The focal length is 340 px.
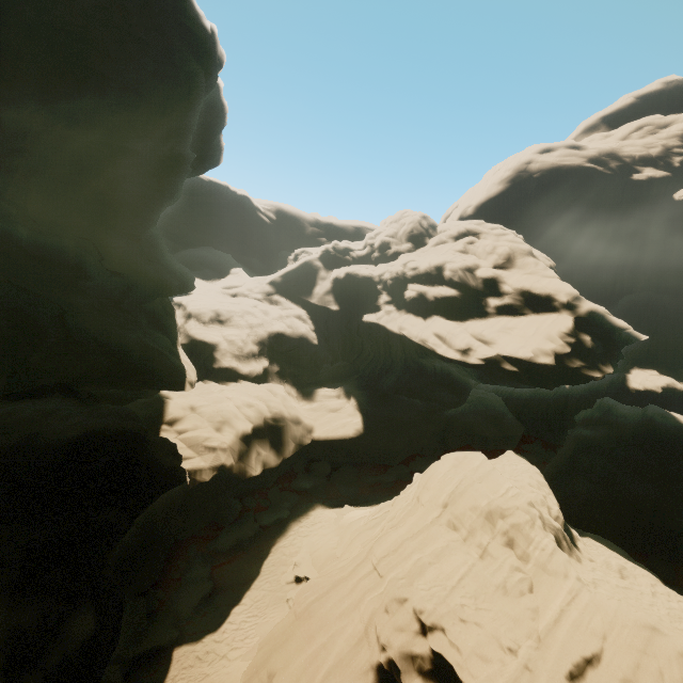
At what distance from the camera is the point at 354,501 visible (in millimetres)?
26891

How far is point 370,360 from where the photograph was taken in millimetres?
37438

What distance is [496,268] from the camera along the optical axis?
107ft

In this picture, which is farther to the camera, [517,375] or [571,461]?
[571,461]

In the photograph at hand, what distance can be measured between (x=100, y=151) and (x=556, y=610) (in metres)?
27.4

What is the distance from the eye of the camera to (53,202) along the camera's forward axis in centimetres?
1600

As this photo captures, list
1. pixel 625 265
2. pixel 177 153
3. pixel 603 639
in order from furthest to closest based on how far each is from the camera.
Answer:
pixel 625 265
pixel 177 153
pixel 603 639

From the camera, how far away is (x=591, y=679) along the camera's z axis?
980 centimetres

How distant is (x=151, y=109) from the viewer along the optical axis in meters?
17.9

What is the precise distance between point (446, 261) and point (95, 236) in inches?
1114

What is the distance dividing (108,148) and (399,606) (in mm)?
23904

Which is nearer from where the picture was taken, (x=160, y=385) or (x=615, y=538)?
(x=160, y=385)

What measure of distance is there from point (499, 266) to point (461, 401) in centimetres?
1361

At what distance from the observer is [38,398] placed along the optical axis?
41.4 feet

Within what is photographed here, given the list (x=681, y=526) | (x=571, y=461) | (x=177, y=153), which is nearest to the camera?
(x=177, y=153)

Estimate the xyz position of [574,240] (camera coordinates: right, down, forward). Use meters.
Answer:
(45.62, -19.73, 66.81)

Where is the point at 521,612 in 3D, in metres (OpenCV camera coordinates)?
(6.01, 9.05, 11.42)

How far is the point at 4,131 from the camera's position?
1432 cm

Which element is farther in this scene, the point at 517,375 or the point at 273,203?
the point at 273,203

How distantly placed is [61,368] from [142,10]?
19006 millimetres

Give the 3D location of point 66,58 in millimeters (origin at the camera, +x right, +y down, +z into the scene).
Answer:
(-12095, -12471, 15031)

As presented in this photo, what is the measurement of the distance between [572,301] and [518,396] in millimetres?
24951

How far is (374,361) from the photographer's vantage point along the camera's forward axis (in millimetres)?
37125
